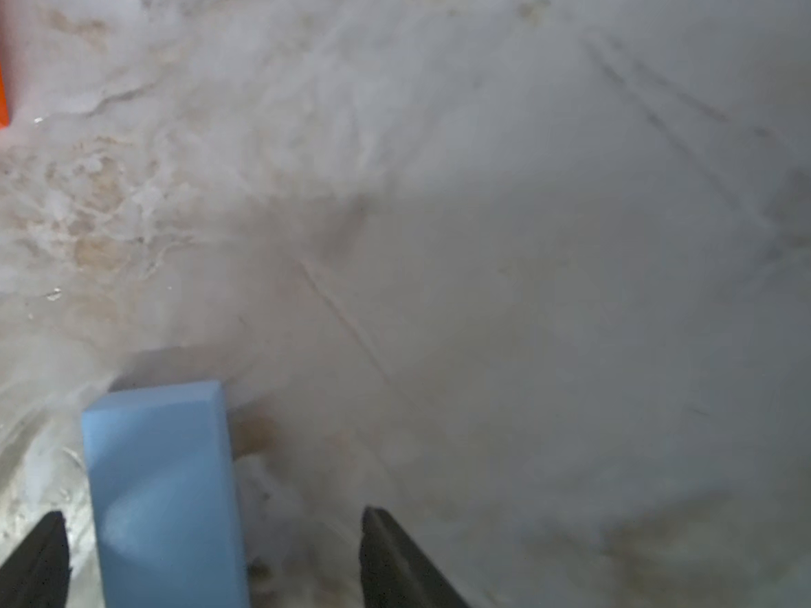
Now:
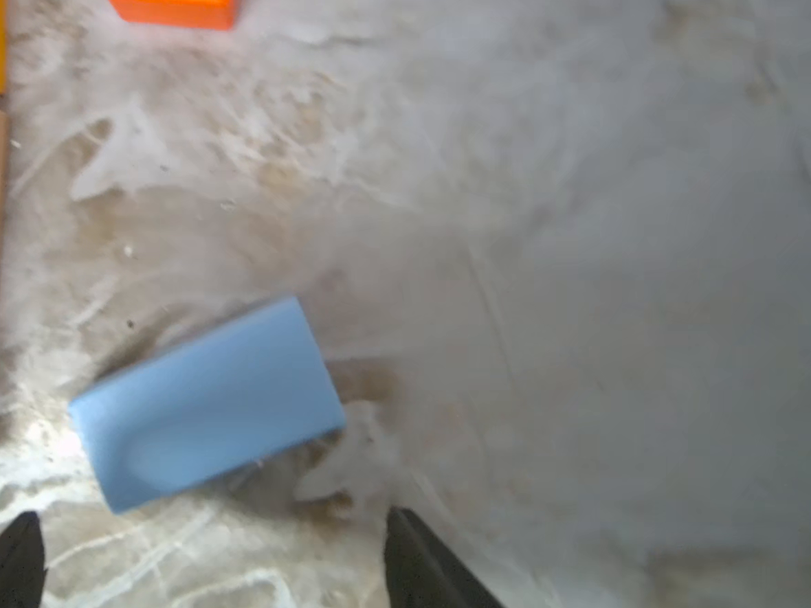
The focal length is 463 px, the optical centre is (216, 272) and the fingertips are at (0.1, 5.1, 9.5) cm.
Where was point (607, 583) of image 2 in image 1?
[570, 580]
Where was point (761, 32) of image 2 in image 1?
out of view
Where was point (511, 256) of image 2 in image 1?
[346, 255]
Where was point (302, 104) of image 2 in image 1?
[95, 172]
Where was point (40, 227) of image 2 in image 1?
out of view
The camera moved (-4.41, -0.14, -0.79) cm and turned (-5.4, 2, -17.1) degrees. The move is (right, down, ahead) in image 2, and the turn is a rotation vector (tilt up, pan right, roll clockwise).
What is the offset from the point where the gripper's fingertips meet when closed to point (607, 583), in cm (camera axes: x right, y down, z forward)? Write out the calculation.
Same point in image 1: (570, 580)
Lens distortion: small
Corrected for the turn = (570, 580) rotated by (5.4, -2, 17.1) degrees = (434, 594)
Disparity in x = 434 - 607 = -173 px
Pixels from centre = 434 - 216 = 218 px
Depth = (focal length * move right - pixels from centre * move ahead) / disparity = (463 * (-4.41) - 218 * (-0.79)) / (-173) = (-2041.83 - (-172.22)) / (-173) = -1869.61 / (-173) = 10.8 cm
Right of the camera ~ 9.2 cm
Down from the camera ~ 6.8 cm
From the fingertips = (right, down, depth) - fingertips = (9.2, 6.8, 10.8) - (0.1, 5.1, 9.5) = (9.1, 1.7, 1.3) cm
Would closing now pinch that exact spot? no
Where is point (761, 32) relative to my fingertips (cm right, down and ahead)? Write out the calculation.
Same point in image 1: out of view, so can't triangulate
Estimated depth ~ 10.0 cm
Right of the camera ~ 11.8 cm
Down from the camera ~ -4.8 cm
From the fingertips = (right, down, depth) - fingertips = (11.8, -4.8, 10.0) - (0.1, 5.1, 9.5) = (11.7, -9.9, 0.5) cm
Would closing now pinch that exact spot? no
